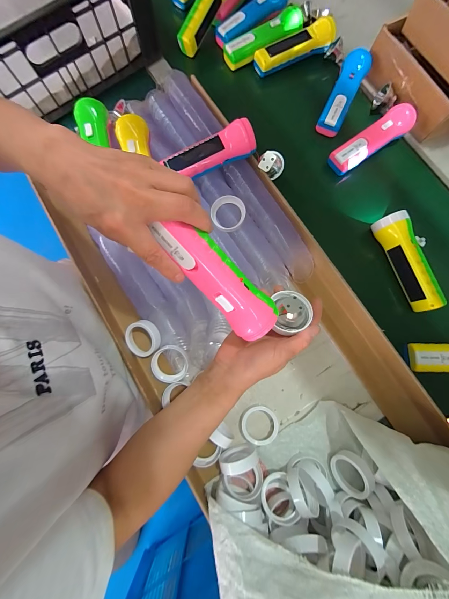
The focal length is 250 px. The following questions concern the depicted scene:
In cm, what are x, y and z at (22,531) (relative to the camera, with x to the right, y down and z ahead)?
(-14.7, 16.9, 18.1)

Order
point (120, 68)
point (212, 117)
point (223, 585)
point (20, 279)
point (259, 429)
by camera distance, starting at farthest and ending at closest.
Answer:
point (120, 68) > point (212, 117) > point (259, 429) > point (223, 585) > point (20, 279)

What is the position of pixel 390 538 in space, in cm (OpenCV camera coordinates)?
(18.7, 27.0, 29.2)

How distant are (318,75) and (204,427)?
71.7 centimetres

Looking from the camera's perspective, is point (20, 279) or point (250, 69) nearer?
point (20, 279)

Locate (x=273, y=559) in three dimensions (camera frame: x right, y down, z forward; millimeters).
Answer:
(52, 278, 273)

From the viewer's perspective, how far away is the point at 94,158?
203 mm

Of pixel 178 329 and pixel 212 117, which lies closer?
pixel 178 329

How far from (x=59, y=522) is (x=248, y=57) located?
756 millimetres

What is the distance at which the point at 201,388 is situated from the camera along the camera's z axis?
0.979ft

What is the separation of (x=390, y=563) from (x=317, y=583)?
0.287ft

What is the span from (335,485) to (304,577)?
135 millimetres

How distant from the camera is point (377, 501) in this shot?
0.33 m

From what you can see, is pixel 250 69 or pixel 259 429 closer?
pixel 259 429

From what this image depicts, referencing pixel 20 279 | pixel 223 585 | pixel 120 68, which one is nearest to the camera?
pixel 20 279

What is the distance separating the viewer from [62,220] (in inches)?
17.02

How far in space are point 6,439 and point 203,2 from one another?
0.73 meters

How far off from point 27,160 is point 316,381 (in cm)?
43.5

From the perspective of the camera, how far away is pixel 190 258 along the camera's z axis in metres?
0.23

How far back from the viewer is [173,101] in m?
0.44

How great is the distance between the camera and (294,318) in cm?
30.1

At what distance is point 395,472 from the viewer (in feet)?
0.95

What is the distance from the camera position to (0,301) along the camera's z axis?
22.0cm
